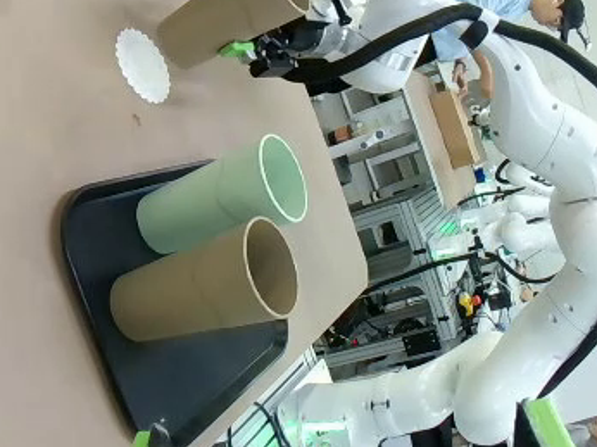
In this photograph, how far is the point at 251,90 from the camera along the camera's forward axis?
3.169 feet

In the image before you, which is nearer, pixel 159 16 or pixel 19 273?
pixel 19 273

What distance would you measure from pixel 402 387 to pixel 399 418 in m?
0.056

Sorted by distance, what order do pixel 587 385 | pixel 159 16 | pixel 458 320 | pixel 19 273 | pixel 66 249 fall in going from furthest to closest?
pixel 458 320 > pixel 587 385 > pixel 159 16 > pixel 66 249 > pixel 19 273

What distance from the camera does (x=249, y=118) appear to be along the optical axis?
0.929 m

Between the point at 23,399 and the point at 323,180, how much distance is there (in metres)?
0.777

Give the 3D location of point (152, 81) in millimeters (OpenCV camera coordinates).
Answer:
(-175, -170, 723)

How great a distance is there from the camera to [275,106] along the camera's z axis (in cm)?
103.2

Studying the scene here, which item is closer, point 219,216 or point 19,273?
point 19,273

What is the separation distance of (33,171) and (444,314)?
7.439ft

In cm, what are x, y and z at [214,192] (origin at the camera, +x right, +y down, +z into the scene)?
(-7.8, -2.9, 57.9)

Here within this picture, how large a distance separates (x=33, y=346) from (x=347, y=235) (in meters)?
0.772

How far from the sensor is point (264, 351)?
77.8cm

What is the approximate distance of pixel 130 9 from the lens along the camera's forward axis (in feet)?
2.361

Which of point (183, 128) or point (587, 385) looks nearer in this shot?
point (183, 128)

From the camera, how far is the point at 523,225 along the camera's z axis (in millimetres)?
2548

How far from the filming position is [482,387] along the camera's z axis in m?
0.935

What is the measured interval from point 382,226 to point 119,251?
250.0cm

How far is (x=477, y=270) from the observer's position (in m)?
2.709

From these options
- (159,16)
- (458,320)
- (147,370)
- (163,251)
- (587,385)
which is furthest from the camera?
(458,320)

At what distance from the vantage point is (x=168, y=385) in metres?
0.594

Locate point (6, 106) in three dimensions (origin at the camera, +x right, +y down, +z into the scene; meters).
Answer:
(-0.258, -0.105, 0.504)

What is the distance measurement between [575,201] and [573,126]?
0.094 metres
